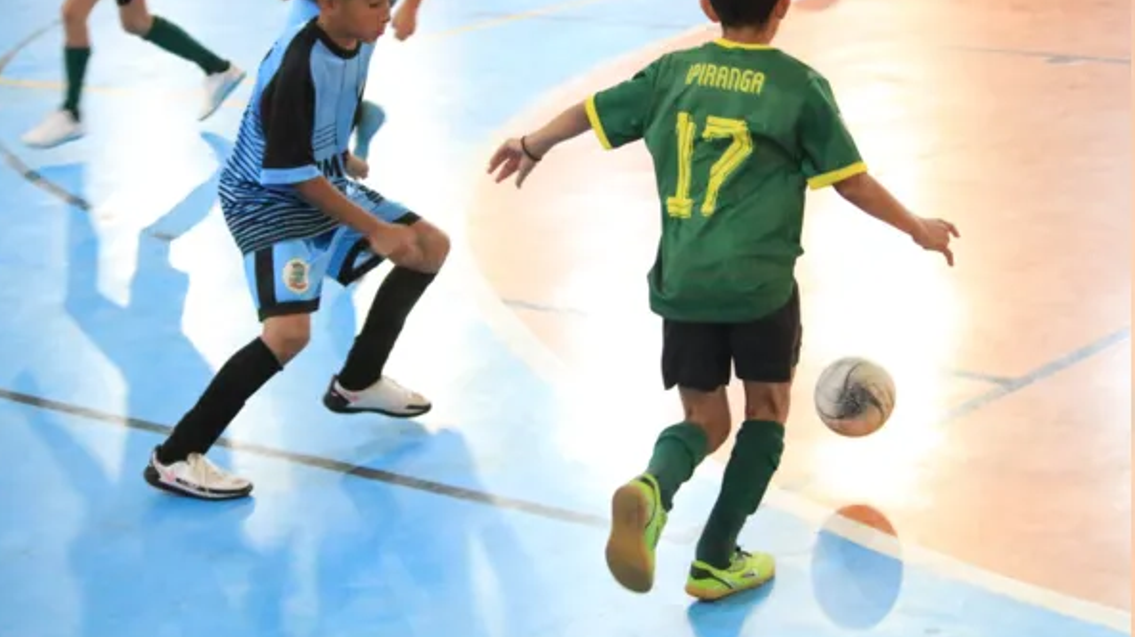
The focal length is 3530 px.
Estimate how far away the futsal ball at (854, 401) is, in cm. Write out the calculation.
Endpoints: (813, 396), (896, 396)
True size ≈ 20.9 cm
Size in pixels = 896 - 813 = 83 px
Depth = focal length · true size / size in pixels = 3530 · 20.9 / 83 = 888.9 cm
